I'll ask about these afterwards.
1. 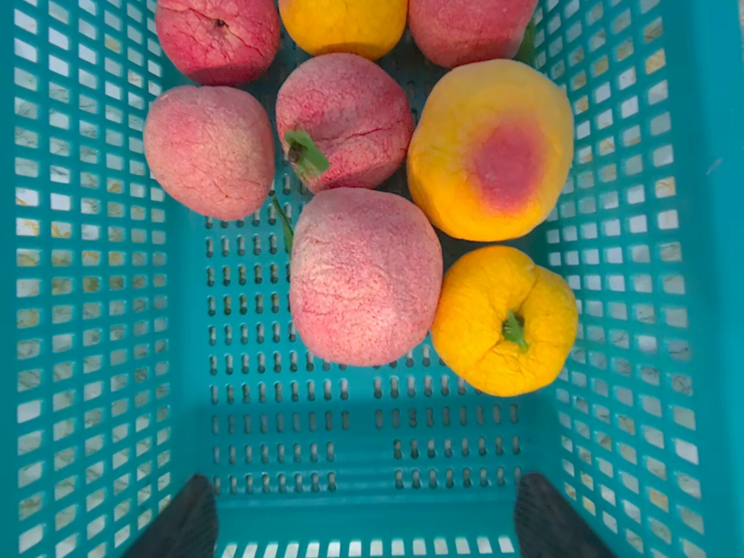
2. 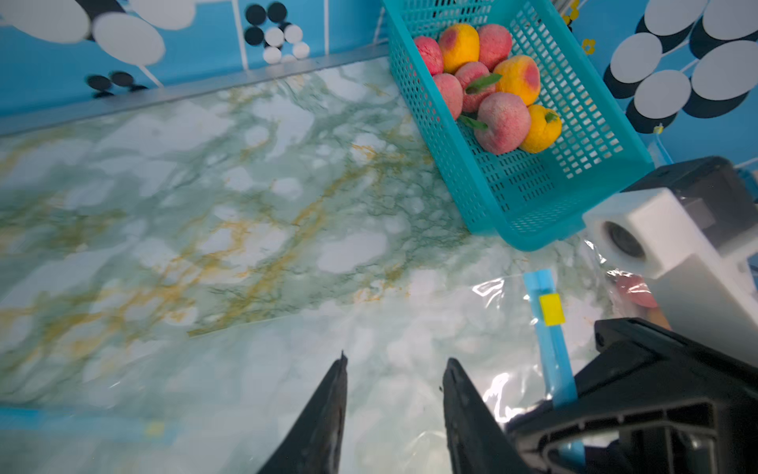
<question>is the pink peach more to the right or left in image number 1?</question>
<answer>Left.</answer>
